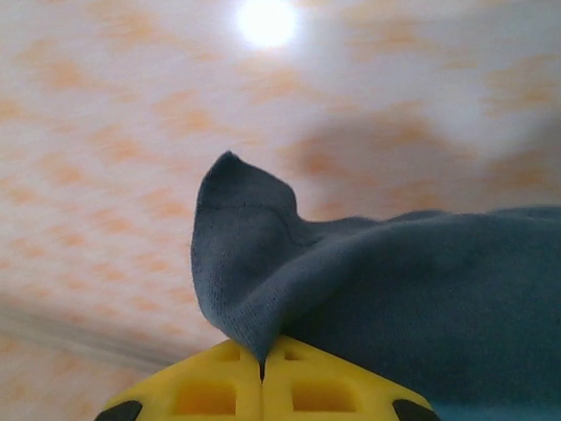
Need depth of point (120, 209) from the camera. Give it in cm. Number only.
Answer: 49.9
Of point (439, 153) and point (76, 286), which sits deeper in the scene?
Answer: point (76, 286)
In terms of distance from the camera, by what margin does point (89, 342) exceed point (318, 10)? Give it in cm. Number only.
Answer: 52.8
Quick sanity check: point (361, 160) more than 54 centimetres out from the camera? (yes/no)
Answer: no
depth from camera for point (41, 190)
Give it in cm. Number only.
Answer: 49.1
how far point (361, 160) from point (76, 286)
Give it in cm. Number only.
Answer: 53.8
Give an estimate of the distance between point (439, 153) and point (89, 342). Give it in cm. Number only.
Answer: 76.4
